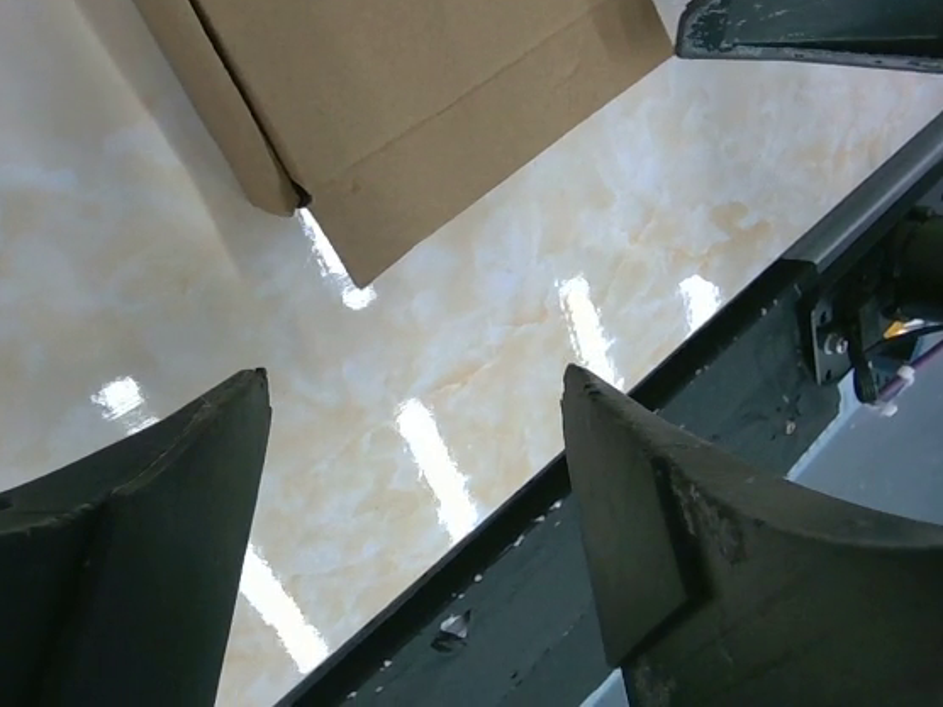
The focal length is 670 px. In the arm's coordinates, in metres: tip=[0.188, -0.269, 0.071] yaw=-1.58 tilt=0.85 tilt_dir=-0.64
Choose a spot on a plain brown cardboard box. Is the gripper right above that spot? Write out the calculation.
Plain brown cardboard box: at (379, 50)
Where the gripper would land: (302, 329)
Gap right in the image ~ 0.006 m
Gap up in the image ~ 0.075 m
Image right, in the arm's axes = (cos(yaw), sin(yaw)) = (cos(-1.58), sin(-1.58)) = (-0.009, -1.000)
Image up, in the arm's axes = (-sin(yaw), cos(yaw)) = (1.000, -0.009)
Move = gap right * image right + gap up * image up = 0.006 * (-0.009, -1.000) + 0.075 * (1.000, -0.009) = (0.075, -0.007) m
Goal = tip + move = (0.188, -0.269) + (0.075, -0.007) = (0.263, -0.276) m
Length of the move = sqrt(0.075**2 + (-0.007)**2) = 0.075 m
Lined up (within 0.02 m)? 0.075 >= 0.02, so no
